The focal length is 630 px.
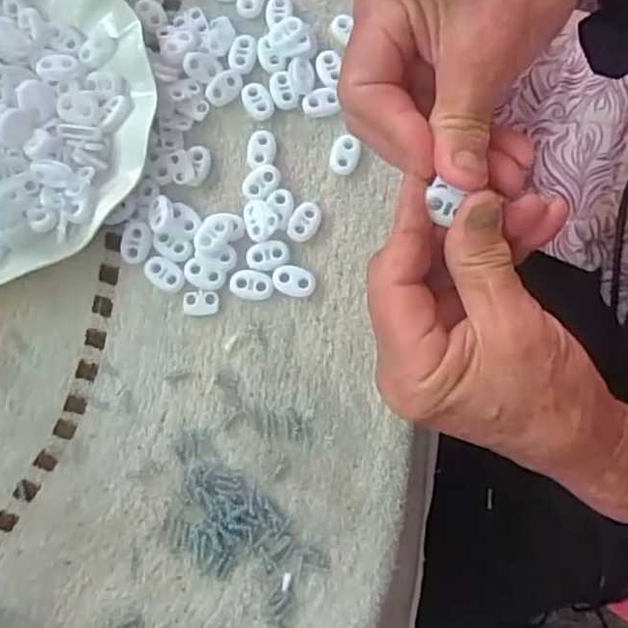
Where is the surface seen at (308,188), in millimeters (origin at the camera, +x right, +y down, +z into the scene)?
(-4, -69, 339)

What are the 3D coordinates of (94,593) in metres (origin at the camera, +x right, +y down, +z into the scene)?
(-0.107, 0.134, 0.315)

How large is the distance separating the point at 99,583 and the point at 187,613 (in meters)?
0.04

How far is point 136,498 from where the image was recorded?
0.32 m

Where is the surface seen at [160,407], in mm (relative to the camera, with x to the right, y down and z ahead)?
(-79, 47, 325)

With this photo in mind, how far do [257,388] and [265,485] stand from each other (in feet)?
0.15

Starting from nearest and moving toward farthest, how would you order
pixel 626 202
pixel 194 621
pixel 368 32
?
pixel 368 32 → pixel 194 621 → pixel 626 202

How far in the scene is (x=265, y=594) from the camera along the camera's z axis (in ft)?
1.04

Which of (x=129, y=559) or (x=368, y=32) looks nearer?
(x=368, y=32)

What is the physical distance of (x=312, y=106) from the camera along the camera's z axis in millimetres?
337

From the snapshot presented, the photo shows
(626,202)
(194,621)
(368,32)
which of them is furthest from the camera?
(626,202)

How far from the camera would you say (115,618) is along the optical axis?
12.33 inches

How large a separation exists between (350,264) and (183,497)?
14.5cm

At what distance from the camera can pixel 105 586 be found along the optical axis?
12.41 inches

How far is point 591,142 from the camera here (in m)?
0.38

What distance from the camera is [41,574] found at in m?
0.32

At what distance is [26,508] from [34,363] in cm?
7.1

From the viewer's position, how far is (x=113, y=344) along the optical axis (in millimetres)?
327

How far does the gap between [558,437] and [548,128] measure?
236 millimetres

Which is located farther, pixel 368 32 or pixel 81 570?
pixel 81 570

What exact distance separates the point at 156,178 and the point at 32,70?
0.293 feet

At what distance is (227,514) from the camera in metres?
0.32
